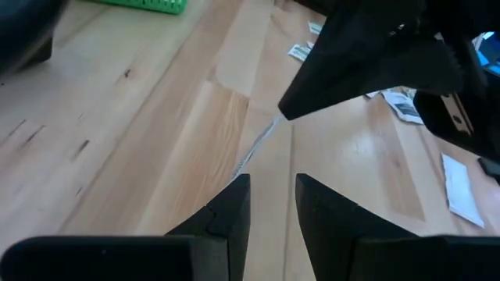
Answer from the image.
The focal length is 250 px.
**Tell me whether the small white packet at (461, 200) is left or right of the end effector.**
Right, no doubt.

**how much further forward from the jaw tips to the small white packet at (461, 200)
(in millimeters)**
126 mm ahead.

